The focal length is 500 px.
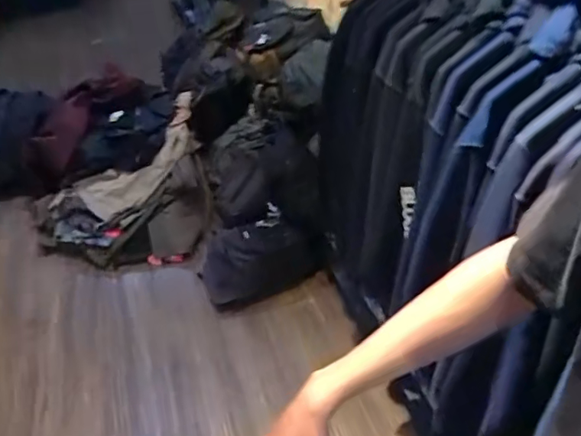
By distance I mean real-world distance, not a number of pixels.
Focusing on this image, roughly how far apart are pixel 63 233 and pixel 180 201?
1.656 ft

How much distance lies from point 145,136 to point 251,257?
81.4 centimetres

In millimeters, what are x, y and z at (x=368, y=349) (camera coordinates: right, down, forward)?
(79, 134, 511)

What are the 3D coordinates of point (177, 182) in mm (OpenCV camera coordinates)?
(-491, -155, 2193)

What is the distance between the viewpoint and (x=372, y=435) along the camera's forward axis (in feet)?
4.692

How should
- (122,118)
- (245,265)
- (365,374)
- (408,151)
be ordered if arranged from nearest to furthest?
(365,374) → (408,151) → (245,265) → (122,118)

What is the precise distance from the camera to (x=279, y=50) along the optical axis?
2126mm

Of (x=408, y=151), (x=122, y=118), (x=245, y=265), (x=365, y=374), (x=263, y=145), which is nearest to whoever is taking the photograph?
(x=365, y=374)

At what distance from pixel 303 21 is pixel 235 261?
1102 mm

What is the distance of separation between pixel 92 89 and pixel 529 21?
1.803 metres

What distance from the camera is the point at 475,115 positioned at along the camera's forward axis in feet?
2.631

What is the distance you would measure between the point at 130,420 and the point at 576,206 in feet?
5.888

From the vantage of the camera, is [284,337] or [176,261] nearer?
[284,337]

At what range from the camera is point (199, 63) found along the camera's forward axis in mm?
2664

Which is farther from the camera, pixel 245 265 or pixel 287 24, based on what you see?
pixel 287 24

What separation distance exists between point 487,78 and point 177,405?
1560 mm

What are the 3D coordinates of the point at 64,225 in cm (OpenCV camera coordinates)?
(-95.3, 3.1, 212.5)

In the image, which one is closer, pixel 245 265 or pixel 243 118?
pixel 245 265

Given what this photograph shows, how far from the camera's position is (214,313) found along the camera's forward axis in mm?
1865

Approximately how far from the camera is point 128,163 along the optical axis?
7.541ft

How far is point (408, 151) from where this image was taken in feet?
3.517

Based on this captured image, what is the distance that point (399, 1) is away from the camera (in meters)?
1.059

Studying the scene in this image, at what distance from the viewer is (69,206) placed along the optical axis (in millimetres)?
2174
